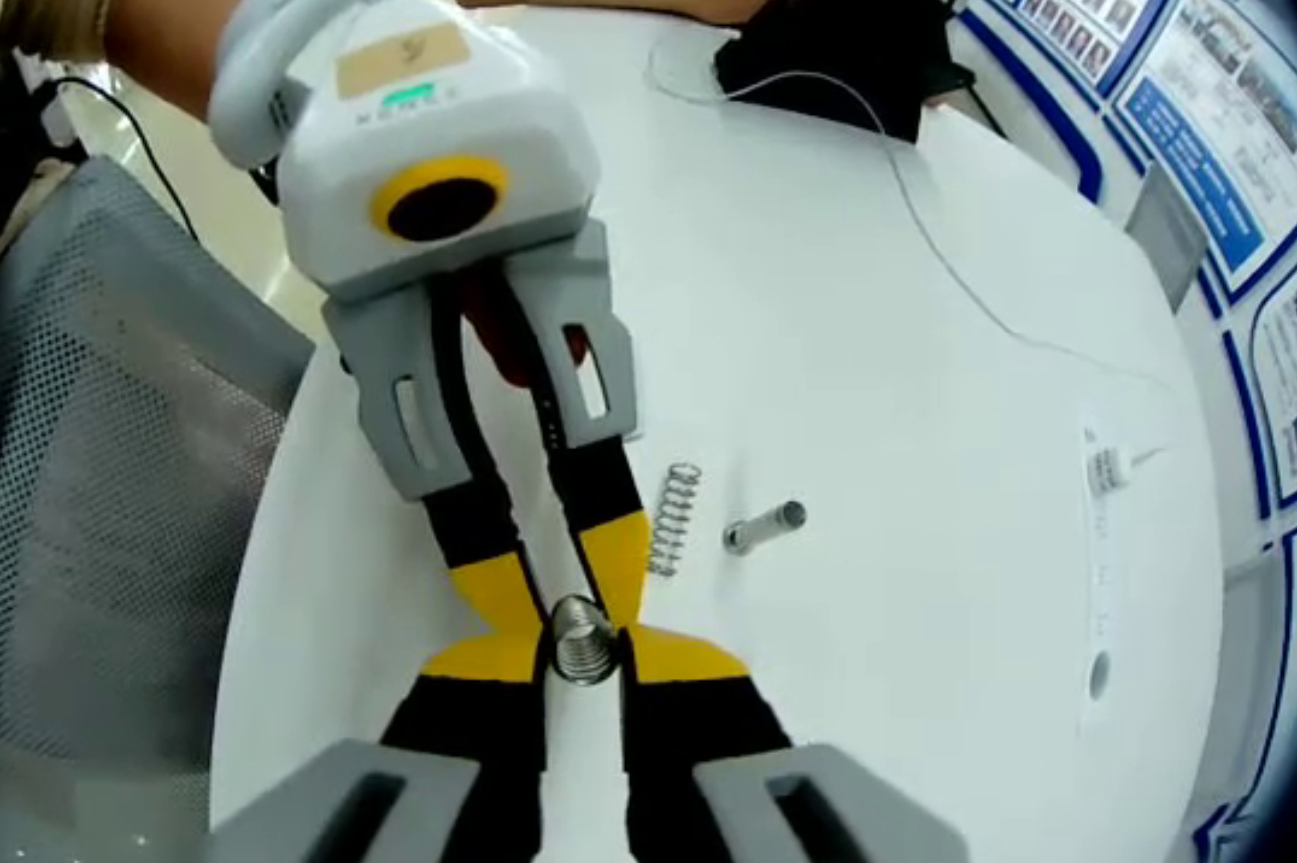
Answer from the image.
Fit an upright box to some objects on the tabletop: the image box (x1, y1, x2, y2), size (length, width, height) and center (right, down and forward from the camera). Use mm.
- metal bolt: [723, 499, 808, 557]; [14, 12, 59]; [48, 43, 215] mm

